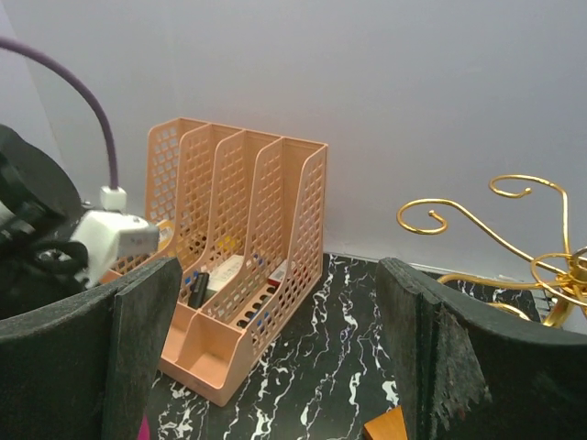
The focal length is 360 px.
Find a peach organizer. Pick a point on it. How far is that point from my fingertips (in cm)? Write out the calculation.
Where the fingertips would meet: pixel (274, 264), depth ~ 14.9 cm
Peach organizer: pixel (237, 192), depth ~ 67.0 cm
Forward = object depth - fingertip depth = 67.0 - 14.9 = 52.1 cm
Right of the fingertips ~ -9.8 cm
Down from the fingertips ~ -7.3 cm
Total distance = sqrt(forward**2 + right**2 + down**2) = sqrt(52.1**2 + (-9.8)**2 + (-7.3)**2) = 53.5 cm
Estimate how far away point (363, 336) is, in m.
0.59
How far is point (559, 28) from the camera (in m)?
0.51
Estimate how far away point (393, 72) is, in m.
0.60
